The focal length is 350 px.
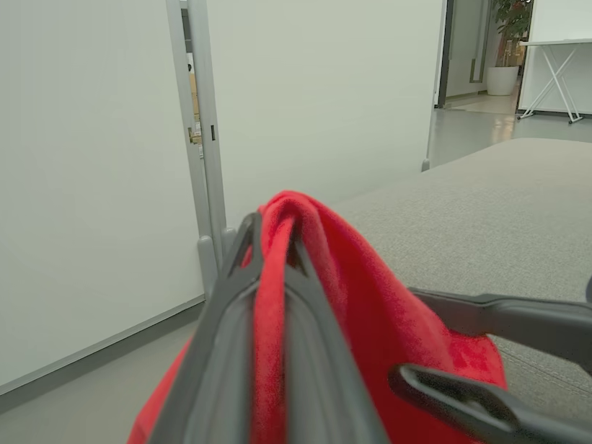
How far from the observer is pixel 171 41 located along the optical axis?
65.9 centimetres

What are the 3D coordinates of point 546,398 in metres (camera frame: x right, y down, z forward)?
(0.239, 0.170, 0.362)

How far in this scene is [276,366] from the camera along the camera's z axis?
0.070 metres

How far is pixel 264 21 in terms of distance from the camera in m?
0.779

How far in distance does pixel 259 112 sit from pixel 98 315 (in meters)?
0.586

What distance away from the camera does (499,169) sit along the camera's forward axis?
82.0 centimetres

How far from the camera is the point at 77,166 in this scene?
604 millimetres

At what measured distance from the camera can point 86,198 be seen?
2.068 ft

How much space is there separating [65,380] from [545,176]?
1.107 metres

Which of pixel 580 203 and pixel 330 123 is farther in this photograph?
pixel 330 123

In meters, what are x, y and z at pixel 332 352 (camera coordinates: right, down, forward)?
(0.007, 0.023, 0.066)

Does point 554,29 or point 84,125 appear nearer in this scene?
point 84,125

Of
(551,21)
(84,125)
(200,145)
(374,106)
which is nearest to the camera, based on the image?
(84,125)

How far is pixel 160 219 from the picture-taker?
0.749m

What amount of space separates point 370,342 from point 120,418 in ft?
2.394

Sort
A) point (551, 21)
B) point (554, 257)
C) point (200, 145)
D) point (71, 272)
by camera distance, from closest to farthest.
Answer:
1. point (554, 257)
2. point (71, 272)
3. point (200, 145)
4. point (551, 21)

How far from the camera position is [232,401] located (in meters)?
0.059

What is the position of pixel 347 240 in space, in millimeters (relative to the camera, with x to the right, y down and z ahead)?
(14, 5, 103)

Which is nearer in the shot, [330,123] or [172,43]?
[172,43]

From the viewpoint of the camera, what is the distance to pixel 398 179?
1332 mm

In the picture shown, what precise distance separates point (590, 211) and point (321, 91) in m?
0.633

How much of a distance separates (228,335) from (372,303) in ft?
0.177

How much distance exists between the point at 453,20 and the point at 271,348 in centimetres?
463.3
